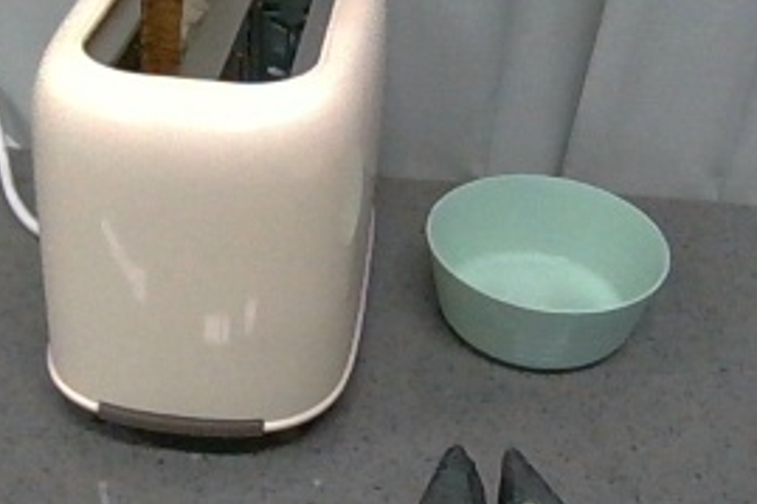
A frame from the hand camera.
1. The green bowl — how wide is it in reality?
116mm
2. Can you tell how far the green bowl is from the camera?
604mm
